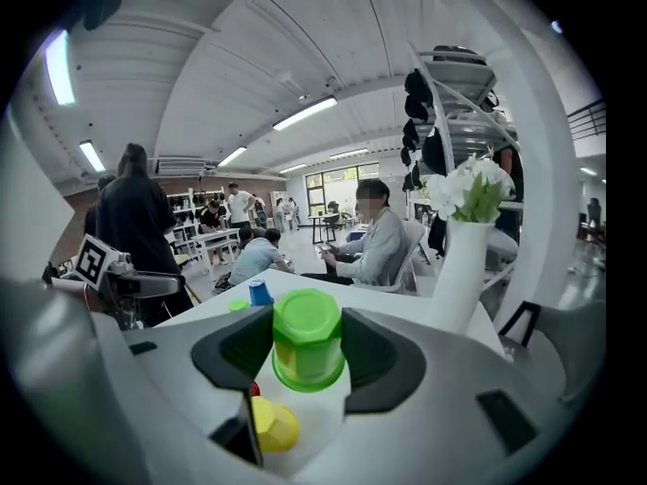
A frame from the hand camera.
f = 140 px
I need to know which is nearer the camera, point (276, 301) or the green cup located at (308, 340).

The green cup located at (308, 340)

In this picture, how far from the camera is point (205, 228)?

2.53 m

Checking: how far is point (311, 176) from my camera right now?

5.16 m

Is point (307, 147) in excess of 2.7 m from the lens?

Yes

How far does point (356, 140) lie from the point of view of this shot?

3.34 m

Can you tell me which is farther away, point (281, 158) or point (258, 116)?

Point (281, 158)

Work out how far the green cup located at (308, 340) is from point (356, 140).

4.47 m

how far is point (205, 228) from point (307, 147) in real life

3.56 m

